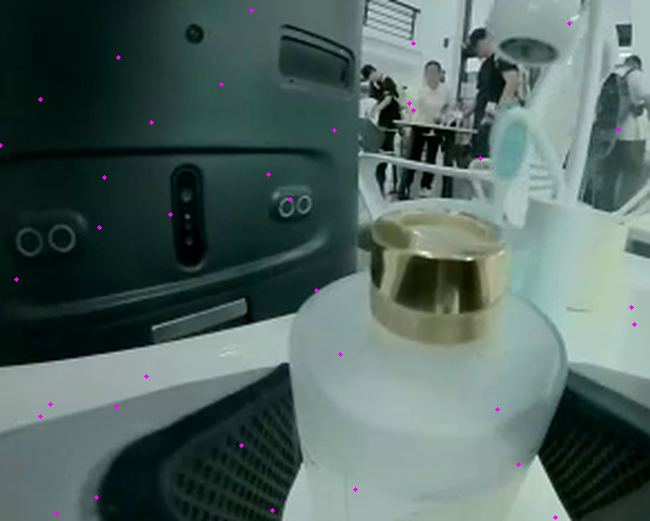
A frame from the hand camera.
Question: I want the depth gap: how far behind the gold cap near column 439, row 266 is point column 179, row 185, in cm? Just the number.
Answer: 23

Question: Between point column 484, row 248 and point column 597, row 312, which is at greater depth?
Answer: point column 597, row 312

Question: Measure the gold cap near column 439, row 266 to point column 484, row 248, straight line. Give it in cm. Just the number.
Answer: 1

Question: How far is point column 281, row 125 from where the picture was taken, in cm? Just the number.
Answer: 33

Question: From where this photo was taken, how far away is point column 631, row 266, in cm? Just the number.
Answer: 33

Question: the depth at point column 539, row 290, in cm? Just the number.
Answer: 24

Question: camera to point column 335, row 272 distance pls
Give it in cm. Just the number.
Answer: 45

